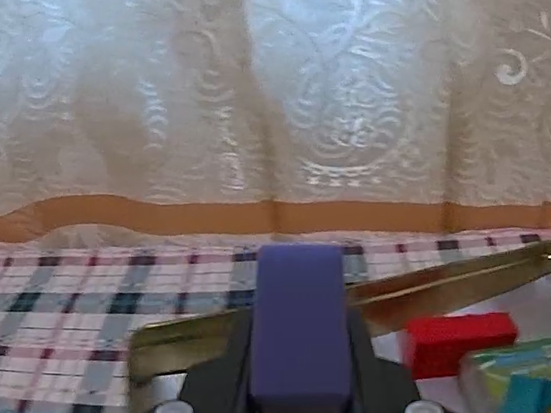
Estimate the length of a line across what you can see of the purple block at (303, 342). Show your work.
Real size ≈ 2.0 cm
Edge pixels: (251, 342), (348, 342)
Size in the image = 348 - 251 = 97 px
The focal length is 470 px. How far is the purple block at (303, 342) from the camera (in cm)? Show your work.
Distance from the camera = focal length · real size / size in the image = 470 · 2.0 / 97 = 9.7 cm
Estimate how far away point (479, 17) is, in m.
0.329
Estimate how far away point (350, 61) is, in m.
0.331
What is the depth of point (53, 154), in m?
0.374
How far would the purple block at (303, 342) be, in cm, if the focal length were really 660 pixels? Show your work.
Distance from the camera = focal length · real size / size in the image = 660 · 2.0 / 97 = 13.6 cm
